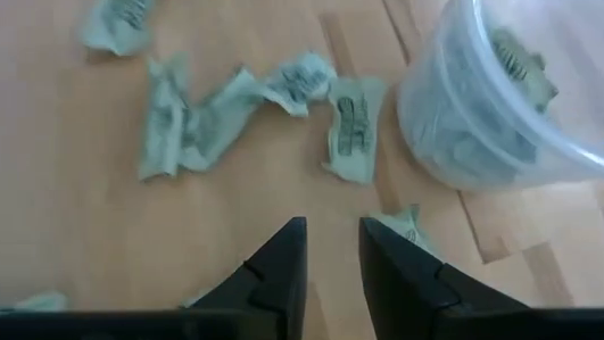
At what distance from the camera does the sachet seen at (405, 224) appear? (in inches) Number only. 6.9
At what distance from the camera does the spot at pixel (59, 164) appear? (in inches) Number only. 6.3
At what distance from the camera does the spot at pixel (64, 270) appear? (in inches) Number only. 5.8
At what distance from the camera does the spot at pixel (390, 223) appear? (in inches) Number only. 6.9
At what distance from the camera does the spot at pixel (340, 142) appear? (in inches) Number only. 7.1
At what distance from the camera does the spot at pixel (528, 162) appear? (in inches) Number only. 5.0
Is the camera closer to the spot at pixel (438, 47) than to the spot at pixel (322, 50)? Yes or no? Yes.
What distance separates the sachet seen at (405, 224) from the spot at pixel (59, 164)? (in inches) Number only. 6.1
